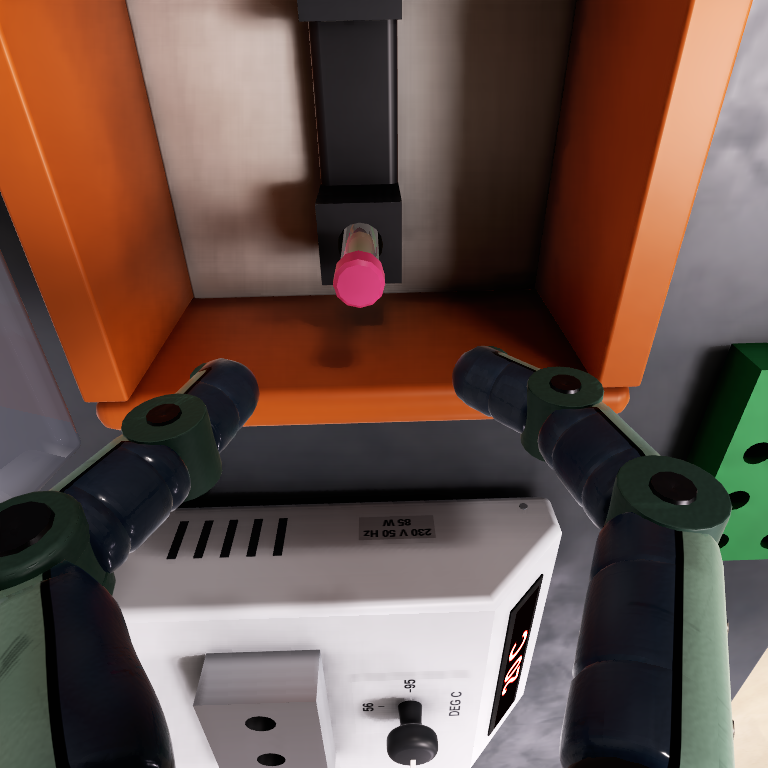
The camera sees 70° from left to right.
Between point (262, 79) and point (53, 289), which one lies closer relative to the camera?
point (53, 289)

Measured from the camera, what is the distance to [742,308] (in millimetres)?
229

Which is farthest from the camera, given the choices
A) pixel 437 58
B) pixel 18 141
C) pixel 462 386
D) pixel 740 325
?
pixel 740 325

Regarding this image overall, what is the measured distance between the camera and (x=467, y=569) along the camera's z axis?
0.782 ft

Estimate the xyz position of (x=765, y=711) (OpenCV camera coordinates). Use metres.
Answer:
(1.617, 1.388, 2.301)

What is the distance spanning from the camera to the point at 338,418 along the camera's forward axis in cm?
15.0

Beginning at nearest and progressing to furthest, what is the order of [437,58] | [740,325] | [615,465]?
[615,465] → [437,58] → [740,325]

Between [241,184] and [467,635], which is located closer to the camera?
[241,184]

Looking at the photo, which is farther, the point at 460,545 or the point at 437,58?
the point at 460,545

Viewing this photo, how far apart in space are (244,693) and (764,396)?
0.819 ft

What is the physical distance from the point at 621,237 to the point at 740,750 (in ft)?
10.943

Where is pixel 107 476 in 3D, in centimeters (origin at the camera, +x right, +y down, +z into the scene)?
(-3.3, 1.1, 6.5)

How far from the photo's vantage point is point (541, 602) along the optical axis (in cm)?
28.4

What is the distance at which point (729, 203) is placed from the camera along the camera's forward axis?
20.5cm

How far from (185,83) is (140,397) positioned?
0.094 metres

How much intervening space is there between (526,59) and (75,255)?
135 mm

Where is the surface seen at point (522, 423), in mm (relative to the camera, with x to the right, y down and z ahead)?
(21, 6, 81)

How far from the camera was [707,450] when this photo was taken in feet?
0.849

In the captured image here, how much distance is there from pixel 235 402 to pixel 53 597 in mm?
38

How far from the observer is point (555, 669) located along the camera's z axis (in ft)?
1.262

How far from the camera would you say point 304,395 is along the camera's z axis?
0.148m

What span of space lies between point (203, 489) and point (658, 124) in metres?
0.112

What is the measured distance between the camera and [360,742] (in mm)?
289
